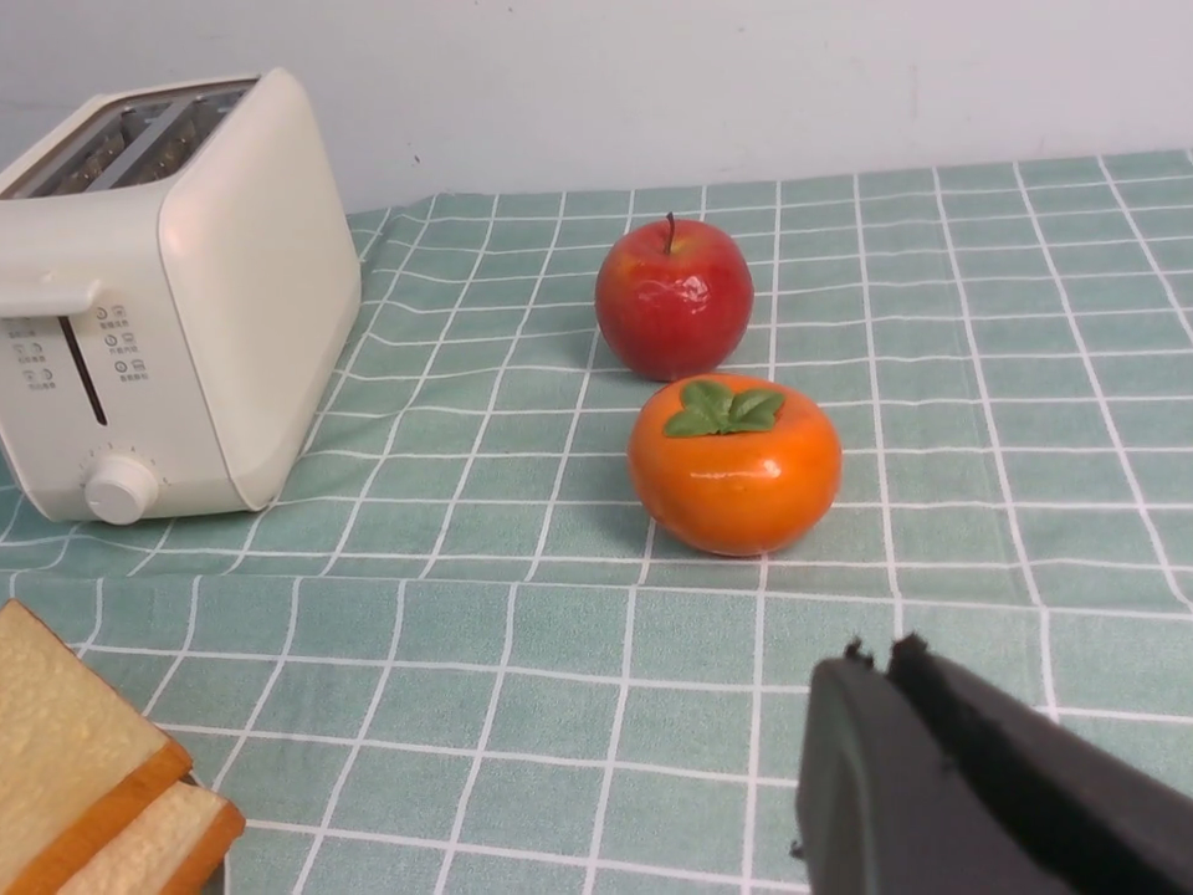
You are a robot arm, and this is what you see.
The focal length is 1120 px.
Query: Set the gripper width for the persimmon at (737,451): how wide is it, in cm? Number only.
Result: 8.5
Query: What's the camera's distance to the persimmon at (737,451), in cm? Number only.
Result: 44.2
